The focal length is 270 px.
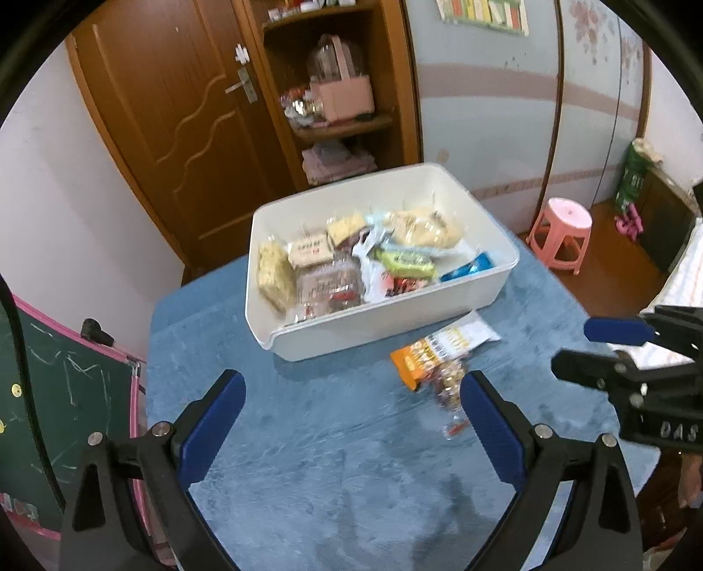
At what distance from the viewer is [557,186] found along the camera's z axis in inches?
41.00

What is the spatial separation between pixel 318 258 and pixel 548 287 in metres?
0.334

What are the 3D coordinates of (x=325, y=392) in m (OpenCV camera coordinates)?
(-0.028, 0.109, 0.299)

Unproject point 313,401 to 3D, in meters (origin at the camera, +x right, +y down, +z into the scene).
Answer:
(-0.042, 0.119, 0.295)

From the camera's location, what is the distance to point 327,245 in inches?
14.70

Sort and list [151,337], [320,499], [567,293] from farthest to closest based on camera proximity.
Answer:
[151,337] > [567,293] > [320,499]

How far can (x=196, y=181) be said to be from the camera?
1.173 m

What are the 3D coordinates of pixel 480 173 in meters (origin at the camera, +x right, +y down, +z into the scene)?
(0.521, -0.494, 0.901)

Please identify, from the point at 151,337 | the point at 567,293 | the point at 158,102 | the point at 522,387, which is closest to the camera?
the point at 522,387

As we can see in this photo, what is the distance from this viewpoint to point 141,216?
1.091m

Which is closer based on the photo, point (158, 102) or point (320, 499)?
point (320, 499)

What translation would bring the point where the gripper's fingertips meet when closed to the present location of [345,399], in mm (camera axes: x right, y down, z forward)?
(-4, 79, 159)

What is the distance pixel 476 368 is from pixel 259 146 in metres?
1.362

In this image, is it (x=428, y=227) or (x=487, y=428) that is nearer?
(x=487, y=428)

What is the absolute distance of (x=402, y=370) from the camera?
0.942ft

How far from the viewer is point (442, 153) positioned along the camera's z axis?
0.796 metres

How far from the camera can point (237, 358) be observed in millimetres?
346

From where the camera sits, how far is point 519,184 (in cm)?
98.6

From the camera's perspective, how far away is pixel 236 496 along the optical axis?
0.758 feet

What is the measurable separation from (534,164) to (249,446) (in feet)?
4.612

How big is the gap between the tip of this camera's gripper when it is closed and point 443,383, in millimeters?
163

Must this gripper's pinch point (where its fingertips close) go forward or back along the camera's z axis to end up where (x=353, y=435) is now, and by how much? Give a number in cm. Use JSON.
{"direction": "forward", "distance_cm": 13.2}

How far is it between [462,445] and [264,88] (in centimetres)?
140.3

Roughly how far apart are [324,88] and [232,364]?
82.8 centimetres

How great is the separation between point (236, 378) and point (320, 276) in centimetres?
26.2

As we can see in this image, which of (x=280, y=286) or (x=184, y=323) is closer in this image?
(x=280, y=286)

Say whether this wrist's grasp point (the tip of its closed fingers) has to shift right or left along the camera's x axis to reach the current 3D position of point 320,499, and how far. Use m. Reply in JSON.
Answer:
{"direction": "left", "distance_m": 0.031}
